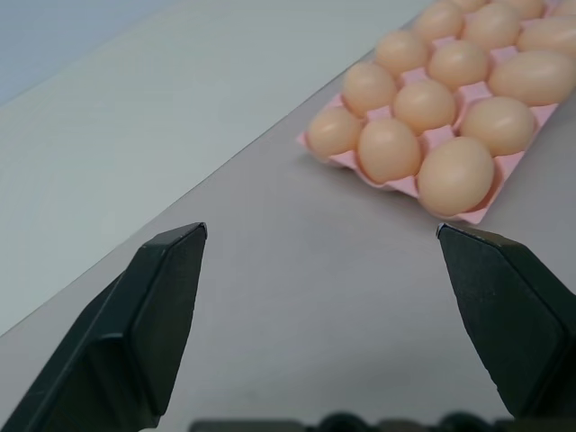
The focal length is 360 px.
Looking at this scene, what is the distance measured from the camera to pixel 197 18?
0.512 meters

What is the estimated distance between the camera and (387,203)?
9.70 inches

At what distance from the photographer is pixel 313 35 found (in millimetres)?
402

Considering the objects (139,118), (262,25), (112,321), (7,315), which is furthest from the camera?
(262,25)

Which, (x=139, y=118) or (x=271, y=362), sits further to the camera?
(x=139, y=118)

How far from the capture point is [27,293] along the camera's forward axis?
28.2 cm

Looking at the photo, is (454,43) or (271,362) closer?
(271,362)

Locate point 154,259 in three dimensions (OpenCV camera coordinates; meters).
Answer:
(-0.028, 0.009, 0.073)

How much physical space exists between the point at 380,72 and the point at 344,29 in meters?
0.166

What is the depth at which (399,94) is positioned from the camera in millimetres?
241

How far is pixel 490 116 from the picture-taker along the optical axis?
8.25 inches

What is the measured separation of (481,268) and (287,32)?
16.28 inches

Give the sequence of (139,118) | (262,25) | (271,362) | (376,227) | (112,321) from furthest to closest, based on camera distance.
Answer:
1. (262,25)
2. (139,118)
3. (376,227)
4. (271,362)
5. (112,321)

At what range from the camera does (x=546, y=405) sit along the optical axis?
0.064 m

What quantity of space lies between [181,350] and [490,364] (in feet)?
0.229

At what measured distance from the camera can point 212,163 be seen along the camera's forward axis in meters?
0.317

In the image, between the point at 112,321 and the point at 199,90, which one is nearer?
the point at 112,321

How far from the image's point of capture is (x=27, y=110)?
1.572 ft

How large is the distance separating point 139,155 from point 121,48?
0.880 feet

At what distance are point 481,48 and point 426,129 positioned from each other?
0.094 metres

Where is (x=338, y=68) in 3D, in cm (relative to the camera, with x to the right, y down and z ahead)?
(5.1, -14.7, 35.2)

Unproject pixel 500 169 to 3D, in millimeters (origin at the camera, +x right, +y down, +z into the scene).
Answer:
(127, -28, 209)

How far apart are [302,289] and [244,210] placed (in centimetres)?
8.5
